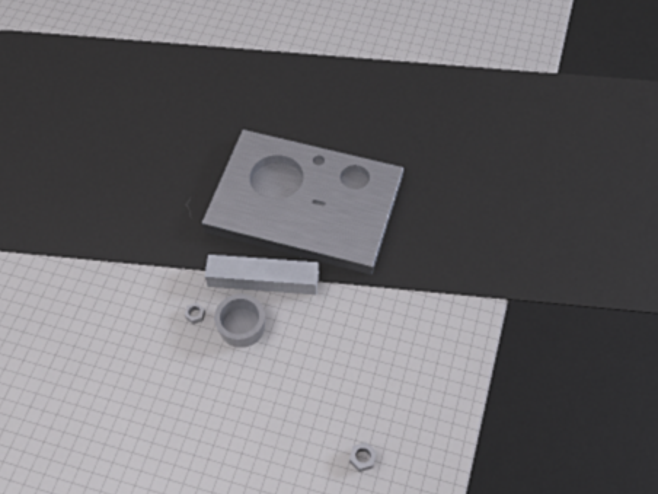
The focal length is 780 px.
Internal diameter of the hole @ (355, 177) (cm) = 2
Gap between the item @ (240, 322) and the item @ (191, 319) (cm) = 1
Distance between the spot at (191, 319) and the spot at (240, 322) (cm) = 4
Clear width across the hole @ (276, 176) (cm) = 4
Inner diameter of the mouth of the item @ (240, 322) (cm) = 3
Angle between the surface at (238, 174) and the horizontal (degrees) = 0
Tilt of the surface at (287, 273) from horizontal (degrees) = 0
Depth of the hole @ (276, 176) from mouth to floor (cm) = 1
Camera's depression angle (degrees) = 59
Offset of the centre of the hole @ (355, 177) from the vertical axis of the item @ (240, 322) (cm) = 15
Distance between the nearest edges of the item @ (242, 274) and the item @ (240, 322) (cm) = 1
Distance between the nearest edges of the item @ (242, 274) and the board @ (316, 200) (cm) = 1
